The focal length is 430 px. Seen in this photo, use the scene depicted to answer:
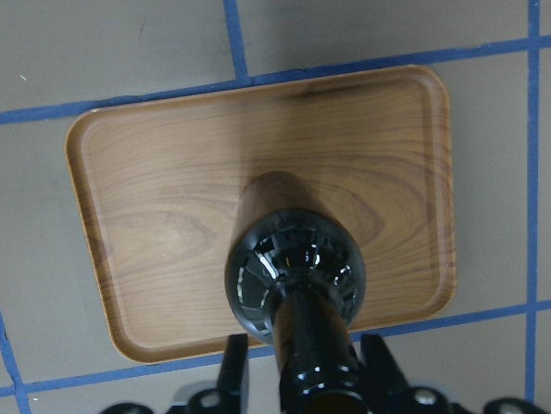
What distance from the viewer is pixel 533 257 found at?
40.0cm

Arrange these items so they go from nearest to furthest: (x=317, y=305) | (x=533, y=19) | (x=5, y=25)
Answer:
(x=317, y=305)
(x=5, y=25)
(x=533, y=19)

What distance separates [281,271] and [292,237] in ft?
0.060

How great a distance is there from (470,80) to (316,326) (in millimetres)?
289

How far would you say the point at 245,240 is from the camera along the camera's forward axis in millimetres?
215

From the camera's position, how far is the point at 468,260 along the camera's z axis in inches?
15.56

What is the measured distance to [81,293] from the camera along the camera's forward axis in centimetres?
37.2

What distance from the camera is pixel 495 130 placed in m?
0.368

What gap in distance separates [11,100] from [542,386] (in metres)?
0.556

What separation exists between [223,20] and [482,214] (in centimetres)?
27.7

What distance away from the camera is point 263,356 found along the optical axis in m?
0.401

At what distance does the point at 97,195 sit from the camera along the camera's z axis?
1.151 ft

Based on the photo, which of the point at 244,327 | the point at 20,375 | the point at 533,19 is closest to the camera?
the point at 244,327

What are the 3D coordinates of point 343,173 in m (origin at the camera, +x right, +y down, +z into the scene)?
(0.057, -0.028, 0.364)

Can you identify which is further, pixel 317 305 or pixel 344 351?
pixel 317 305

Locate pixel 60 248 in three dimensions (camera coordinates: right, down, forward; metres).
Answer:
(-0.182, 0.035, 0.361)

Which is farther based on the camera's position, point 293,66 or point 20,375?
point 20,375

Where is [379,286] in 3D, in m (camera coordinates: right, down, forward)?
(0.094, 0.073, 0.392)

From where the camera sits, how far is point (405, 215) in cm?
37.7

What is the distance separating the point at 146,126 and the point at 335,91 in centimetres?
15.5

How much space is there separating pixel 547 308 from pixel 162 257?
36.7 cm

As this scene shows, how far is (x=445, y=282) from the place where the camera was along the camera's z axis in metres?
0.394

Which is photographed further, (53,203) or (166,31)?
(53,203)
